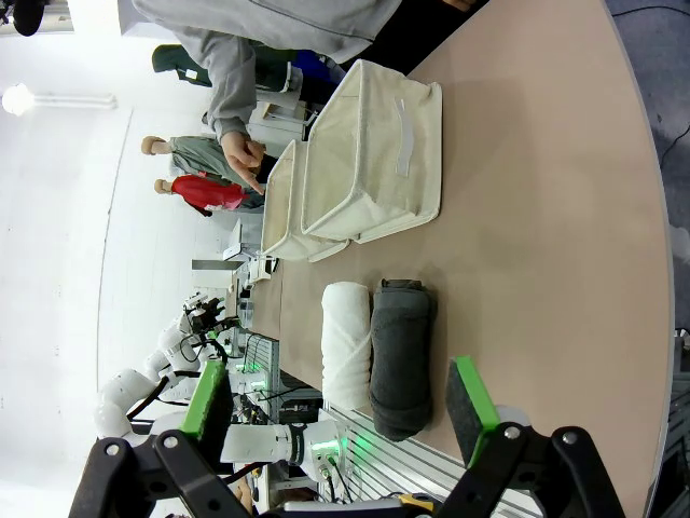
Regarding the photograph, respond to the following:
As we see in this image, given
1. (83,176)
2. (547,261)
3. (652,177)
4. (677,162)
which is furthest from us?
(83,176)

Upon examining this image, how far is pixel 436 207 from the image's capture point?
1.704 feet

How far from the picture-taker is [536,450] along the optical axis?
9.5 centimetres

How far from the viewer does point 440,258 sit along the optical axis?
1.701 feet

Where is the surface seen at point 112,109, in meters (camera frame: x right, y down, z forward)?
(-3.635, -2.442, 5.014)

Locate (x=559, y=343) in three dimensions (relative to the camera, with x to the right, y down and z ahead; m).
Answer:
(0.198, 0.072, 0.323)

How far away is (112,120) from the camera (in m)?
5.010

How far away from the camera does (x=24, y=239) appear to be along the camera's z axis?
4179 mm

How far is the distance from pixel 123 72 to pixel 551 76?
18.628 feet

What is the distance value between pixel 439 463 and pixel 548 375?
1.455ft

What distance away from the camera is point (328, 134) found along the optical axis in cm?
74.4

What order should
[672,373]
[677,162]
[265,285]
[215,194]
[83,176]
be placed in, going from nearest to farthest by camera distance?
[672,373] → [677,162] → [265,285] → [215,194] → [83,176]

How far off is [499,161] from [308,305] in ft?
2.351

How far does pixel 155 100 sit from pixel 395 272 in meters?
5.903

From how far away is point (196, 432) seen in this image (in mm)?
104

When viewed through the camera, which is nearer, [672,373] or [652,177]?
[672,373]

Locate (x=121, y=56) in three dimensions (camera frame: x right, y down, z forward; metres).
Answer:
(-2.906, -2.710, 3.967)

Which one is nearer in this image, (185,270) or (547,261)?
(547,261)

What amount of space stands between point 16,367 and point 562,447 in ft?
19.933

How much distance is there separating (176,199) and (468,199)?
5663mm

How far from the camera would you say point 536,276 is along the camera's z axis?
1.182 ft

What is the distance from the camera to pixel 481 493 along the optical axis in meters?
0.079

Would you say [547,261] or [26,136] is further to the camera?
[26,136]
